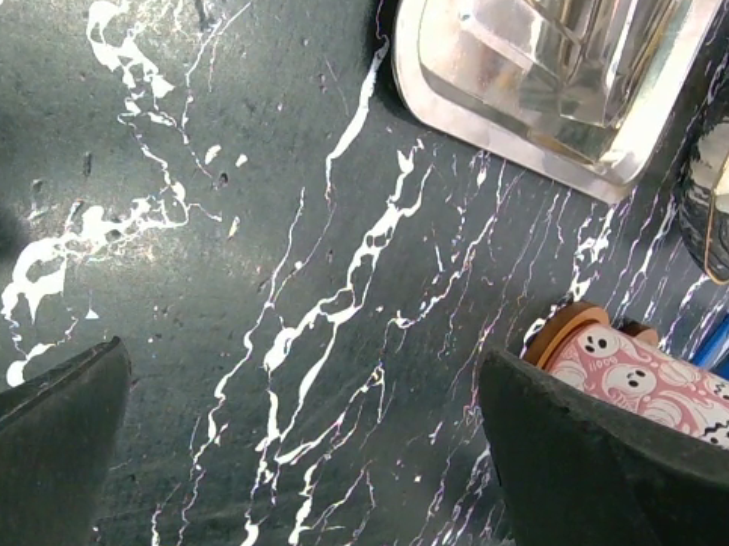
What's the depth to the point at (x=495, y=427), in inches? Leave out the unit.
5.4
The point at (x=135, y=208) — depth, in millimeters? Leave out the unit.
179
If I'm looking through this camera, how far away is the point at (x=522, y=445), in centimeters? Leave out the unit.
12.1
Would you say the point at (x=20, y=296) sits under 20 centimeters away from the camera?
yep
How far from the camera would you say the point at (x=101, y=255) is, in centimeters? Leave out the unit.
17.7
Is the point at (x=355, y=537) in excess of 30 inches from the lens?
nope
